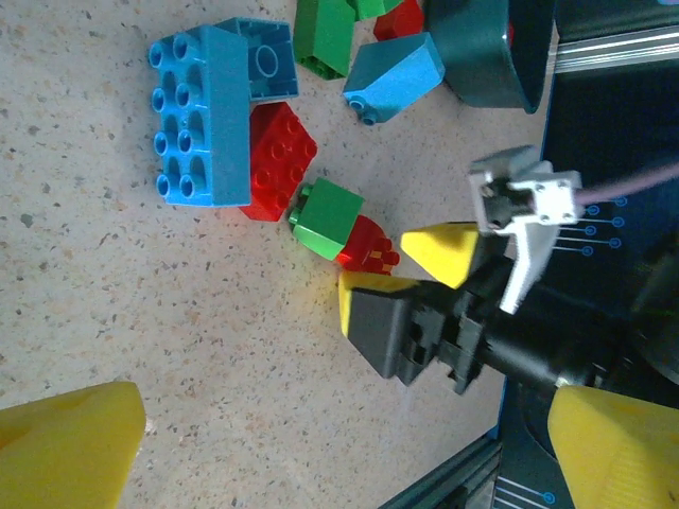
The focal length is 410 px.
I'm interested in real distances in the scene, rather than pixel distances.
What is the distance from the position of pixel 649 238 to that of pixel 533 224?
63.0 cm

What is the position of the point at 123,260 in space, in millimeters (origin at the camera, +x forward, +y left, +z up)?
(158, 83, -2)

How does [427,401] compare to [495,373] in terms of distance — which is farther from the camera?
[495,373]

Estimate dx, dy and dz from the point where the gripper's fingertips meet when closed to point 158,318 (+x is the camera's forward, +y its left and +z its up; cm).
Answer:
(8.0, 7.7, 0.7)

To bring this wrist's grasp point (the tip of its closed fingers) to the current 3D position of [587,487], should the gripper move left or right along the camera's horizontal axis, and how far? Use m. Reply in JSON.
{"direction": "right", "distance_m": 0.047}

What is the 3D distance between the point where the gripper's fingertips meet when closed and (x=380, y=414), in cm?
27.5

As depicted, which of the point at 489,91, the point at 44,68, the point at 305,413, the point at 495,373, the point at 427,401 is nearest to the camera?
the point at 44,68

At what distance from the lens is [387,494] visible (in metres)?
0.376

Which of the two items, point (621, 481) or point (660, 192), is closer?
point (621, 481)

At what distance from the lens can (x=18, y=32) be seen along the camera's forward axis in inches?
4.91

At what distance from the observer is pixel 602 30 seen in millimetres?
713

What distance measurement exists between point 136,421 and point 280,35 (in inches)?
6.38

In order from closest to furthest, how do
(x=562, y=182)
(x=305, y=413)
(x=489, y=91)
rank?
(x=562, y=182), (x=305, y=413), (x=489, y=91)

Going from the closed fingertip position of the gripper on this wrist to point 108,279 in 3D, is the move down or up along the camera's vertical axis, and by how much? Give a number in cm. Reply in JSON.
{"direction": "up", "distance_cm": 2.5}

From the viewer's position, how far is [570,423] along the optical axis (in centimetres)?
8.5

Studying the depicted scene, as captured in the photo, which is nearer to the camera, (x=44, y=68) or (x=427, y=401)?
(x=44, y=68)

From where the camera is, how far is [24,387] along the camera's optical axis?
13.7cm

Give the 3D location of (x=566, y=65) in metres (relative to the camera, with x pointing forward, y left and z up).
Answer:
(0.772, -0.428, 0.357)

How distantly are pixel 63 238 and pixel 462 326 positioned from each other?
0.179 metres

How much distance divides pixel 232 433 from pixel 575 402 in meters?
0.178

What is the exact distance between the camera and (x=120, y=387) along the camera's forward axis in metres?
0.086

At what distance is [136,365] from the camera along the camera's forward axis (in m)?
0.167

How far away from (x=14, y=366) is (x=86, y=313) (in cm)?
2.6

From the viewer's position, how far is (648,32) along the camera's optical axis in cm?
68.8

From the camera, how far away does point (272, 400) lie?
0.773ft

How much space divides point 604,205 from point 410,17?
1.983ft

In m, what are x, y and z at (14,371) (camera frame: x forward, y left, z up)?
(0.134, 0.106, -0.039)
